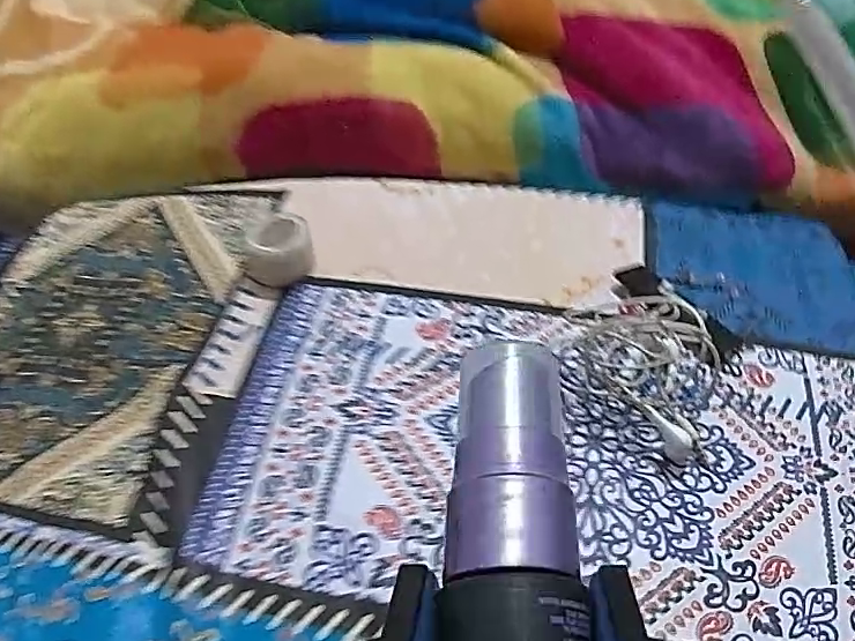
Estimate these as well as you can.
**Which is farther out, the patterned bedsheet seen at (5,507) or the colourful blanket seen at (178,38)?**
The colourful blanket

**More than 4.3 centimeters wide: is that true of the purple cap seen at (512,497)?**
No

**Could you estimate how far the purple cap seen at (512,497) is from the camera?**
11.4 centimeters

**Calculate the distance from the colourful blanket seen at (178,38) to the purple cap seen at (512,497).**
53.4 centimeters

